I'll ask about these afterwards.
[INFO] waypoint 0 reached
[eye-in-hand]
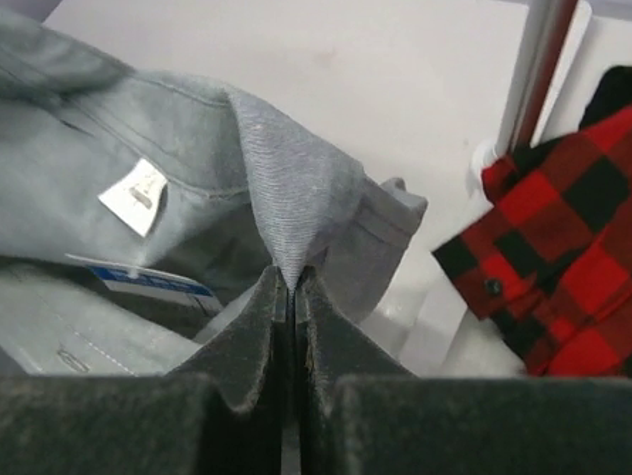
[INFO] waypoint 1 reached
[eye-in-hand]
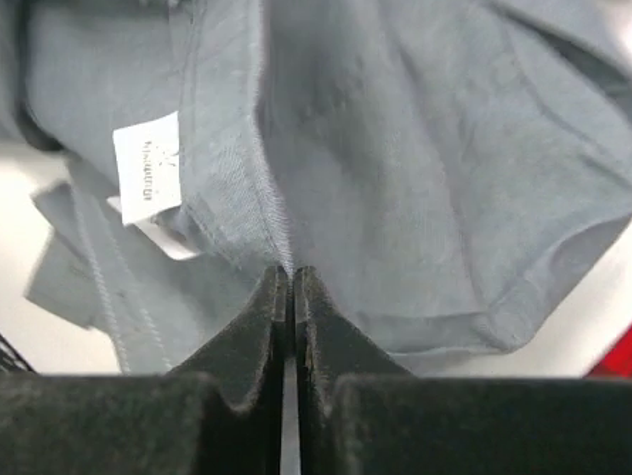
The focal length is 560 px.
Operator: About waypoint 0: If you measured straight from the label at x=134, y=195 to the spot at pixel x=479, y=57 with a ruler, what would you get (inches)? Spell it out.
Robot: Seventeen inches
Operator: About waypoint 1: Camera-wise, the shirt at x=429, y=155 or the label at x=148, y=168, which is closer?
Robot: The label
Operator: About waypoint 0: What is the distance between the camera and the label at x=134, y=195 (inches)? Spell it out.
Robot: Seven inches
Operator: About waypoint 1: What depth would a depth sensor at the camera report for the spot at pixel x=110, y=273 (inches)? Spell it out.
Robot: Ten inches
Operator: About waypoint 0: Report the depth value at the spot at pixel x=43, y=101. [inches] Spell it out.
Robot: Seven inches
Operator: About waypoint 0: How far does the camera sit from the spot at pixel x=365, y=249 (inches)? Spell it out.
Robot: Seven inches
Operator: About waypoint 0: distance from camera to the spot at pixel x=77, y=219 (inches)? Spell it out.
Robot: Eight inches
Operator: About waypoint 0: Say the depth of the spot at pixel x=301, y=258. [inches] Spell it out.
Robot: Five inches
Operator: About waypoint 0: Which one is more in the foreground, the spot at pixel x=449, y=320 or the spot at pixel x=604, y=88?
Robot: The spot at pixel x=449, y=320
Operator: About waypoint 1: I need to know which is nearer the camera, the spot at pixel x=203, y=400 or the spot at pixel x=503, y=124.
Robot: The spot at pixel x=203, y=400
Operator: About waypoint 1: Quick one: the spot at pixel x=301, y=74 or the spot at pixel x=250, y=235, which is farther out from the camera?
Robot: The spot at pixel x=301, y=74
